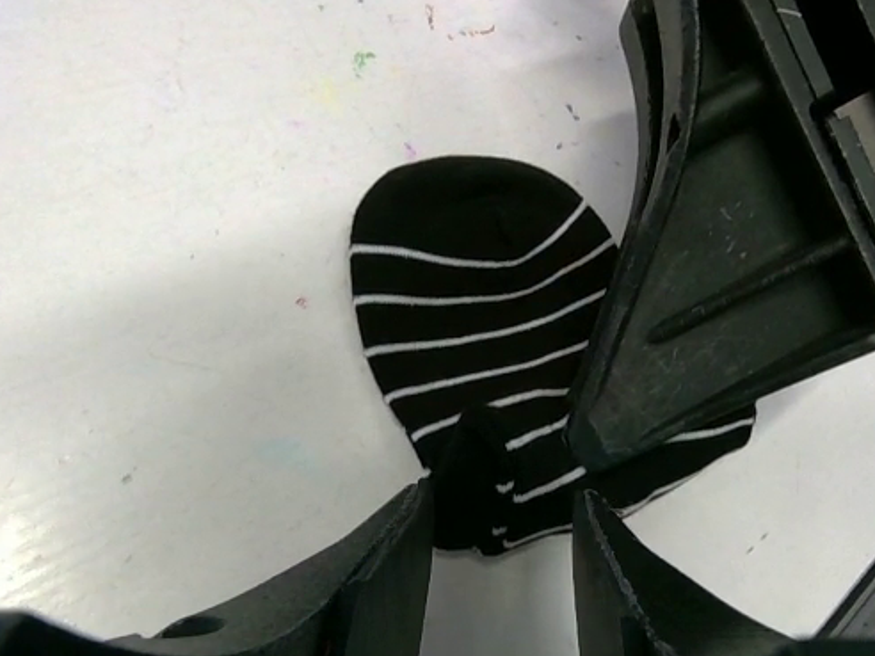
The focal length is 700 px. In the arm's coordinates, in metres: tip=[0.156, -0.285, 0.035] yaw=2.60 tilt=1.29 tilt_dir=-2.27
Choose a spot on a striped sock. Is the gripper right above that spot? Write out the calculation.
Striped sock: pixel (482, 264)
Going straight down, the gripper lands at: (466, 520)
Error right in the picture ≈ 0.002 m
Error up in the picture ≈ 0.074 m
Picture right, in the arm's axes = (cos(yaw), sin(yaw)) = (cos(2.60), sin(2.60)) = (-0.857, 0.516)
Picture up, in the arm's axes = (-sin(yaw), cos(yaw)) = (-0.516, -0.857)
Move = error right × picture right + error up × picture up = 0.002 × (-0.857, 0.516) + 0.074 × (-0.516, -0.857) = (-0.040, -0.062) m
Target = tip + move = (0.156, -0.285) + (-0.040, -0.062) = (0.116, -0.347) m
Length of the move = √((-0.040)² + (-0.062)²) = 0.074 m
Lined up (within 0.02 m)? 0.074 ≥ 0.02, so no
